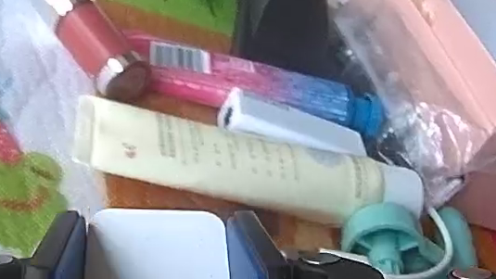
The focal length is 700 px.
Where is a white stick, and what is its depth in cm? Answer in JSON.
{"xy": [289, 124], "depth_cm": 25.7}
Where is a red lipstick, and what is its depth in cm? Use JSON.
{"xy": [90, 39], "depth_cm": 25.9}
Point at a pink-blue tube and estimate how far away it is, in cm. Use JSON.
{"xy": [243, 81], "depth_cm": 28.4}
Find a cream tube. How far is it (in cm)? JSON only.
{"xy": [224, 159], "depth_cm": 22.9}
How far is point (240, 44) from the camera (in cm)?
31.6
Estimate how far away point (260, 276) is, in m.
0.105
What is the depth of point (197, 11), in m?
0.350
